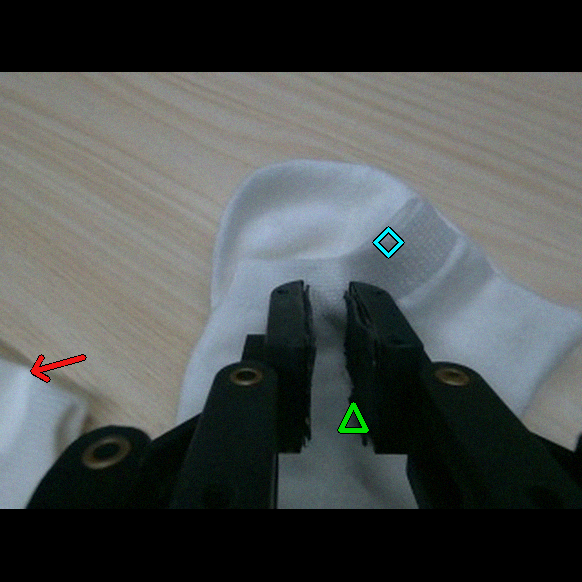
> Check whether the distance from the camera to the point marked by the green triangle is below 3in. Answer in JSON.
{"answer": false}
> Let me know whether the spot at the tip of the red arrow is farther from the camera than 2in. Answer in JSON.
{"answer": true}
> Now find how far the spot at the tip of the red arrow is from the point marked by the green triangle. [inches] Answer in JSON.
{"answer_in": 3.7}
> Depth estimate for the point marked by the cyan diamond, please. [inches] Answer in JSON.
{"answer_in": 3.9}
